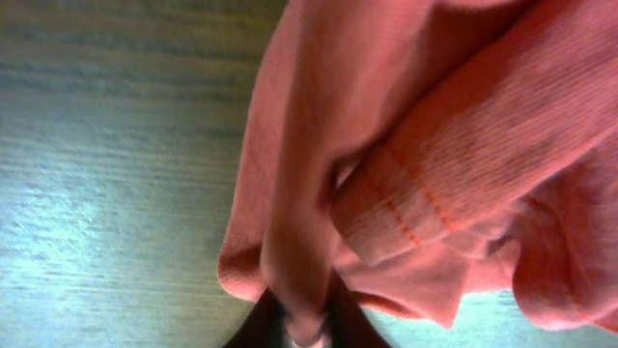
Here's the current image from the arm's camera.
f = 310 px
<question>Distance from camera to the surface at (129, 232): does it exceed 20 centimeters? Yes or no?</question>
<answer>no</answer>
